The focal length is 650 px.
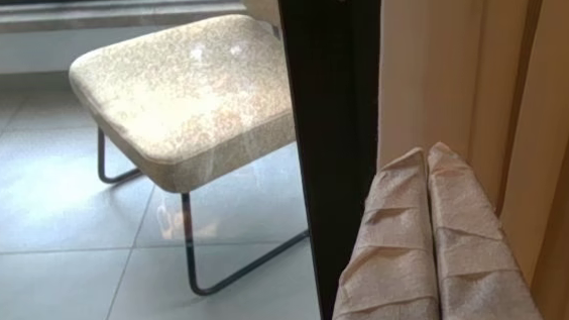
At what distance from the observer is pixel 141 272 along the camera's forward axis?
1.698m

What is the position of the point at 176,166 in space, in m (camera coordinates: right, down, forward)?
(-0.210, 0.015, 1.370)

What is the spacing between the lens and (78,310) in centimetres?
163.9

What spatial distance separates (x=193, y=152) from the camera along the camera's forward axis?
4.520 feet

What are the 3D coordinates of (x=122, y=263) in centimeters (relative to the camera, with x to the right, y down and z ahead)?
(-40.4, 27.1, 173.2)

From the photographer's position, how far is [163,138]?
144.1 centimetres

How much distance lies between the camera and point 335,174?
2.359 ft

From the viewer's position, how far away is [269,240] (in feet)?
5.562

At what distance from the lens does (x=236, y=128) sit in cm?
143.1

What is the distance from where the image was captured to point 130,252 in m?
1.752

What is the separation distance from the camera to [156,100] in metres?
1.582
